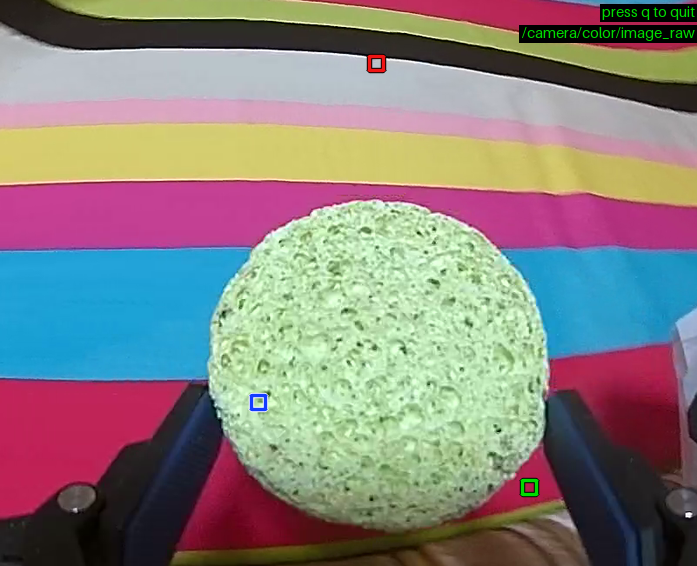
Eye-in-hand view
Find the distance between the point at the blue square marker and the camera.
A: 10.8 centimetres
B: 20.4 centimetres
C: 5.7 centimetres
A

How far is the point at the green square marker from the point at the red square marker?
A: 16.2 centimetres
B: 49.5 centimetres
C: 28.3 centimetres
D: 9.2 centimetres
C

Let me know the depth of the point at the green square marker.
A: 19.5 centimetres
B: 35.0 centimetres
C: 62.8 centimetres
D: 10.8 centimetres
A

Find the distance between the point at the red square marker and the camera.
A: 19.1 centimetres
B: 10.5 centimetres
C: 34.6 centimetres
C

